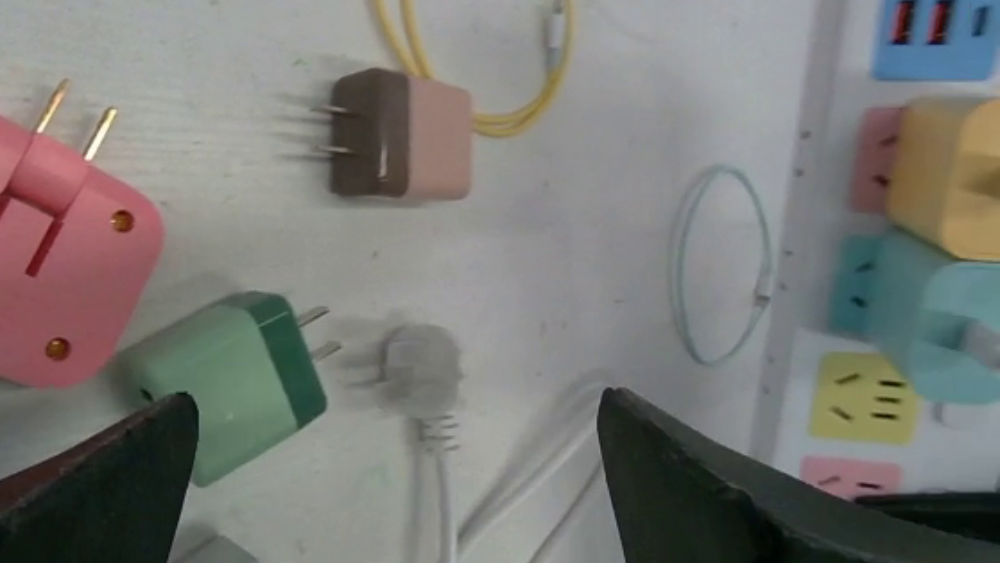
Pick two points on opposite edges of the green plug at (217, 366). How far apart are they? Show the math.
Physical size ≈ 4.4 cm
Edge pixels: (188, 316), (265, 450)
Size in pixels = √((265 − 188)² + (450 − 316)²) = 155 px
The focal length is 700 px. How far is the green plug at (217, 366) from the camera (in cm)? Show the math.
Distance = focal length × physical size ÷ size in pixels = 700 × 4.4 ÷ 155 = 19.9 cm
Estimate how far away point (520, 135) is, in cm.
30.3
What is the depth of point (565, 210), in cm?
32.6
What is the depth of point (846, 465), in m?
0.252
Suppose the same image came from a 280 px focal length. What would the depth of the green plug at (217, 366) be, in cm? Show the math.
Distance = focal length × physical size ÷ size in pixels = 280 × 4.4 ÷ 155 = 7.9 cm
